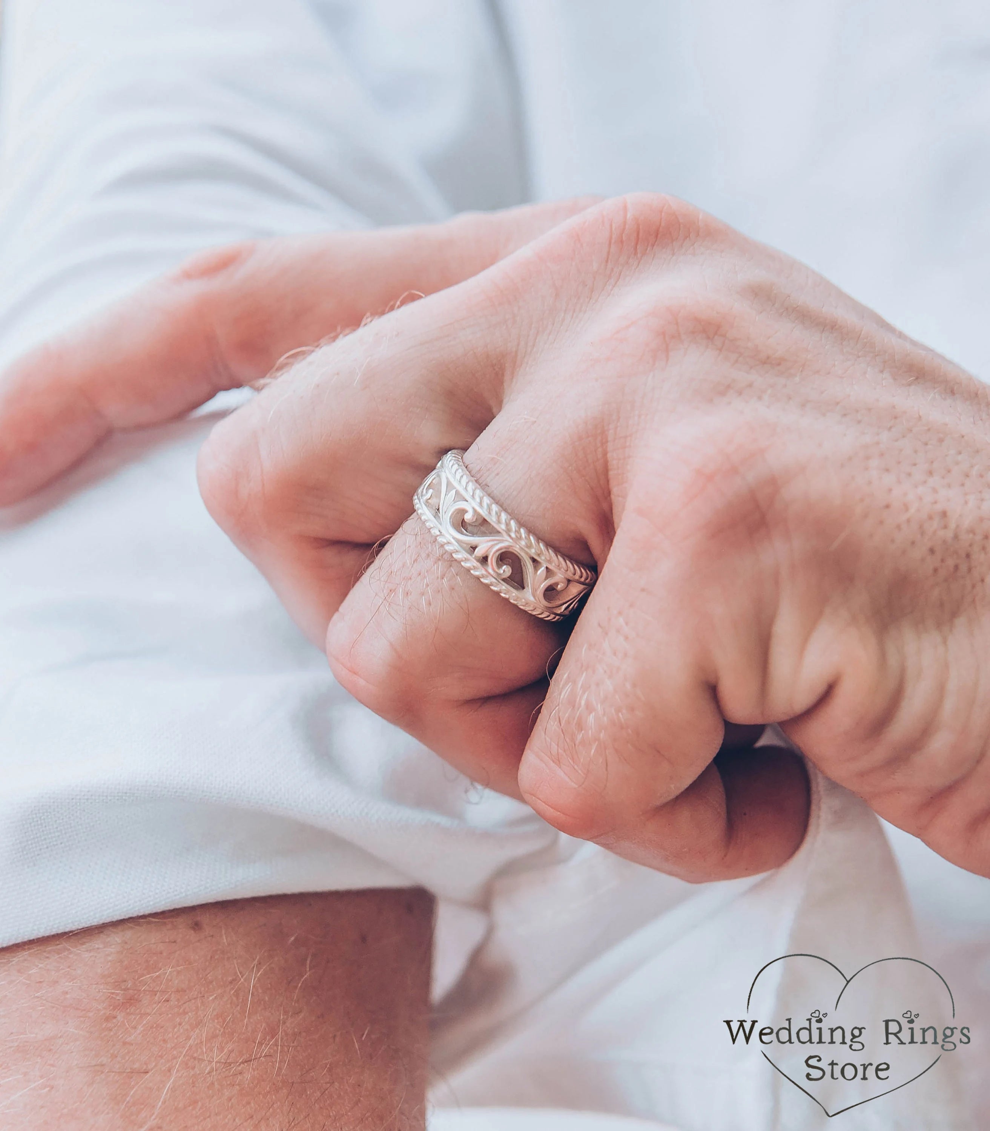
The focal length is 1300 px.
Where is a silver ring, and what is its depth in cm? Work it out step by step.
Position in the image: (499, 544)
Edges: (424, 481), (574, 610)
Size in the image = √((574 − 424)² + (610 − 481)²) = 198 px
Physical size ≈ 2.1 cm
Depth = focal length × physical size ÷ size in the image = 1300 × 2.1 ÷ 198 = 13.8 cm
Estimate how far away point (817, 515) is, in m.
0.127
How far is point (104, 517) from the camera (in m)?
0.178
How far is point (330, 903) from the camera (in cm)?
16.9
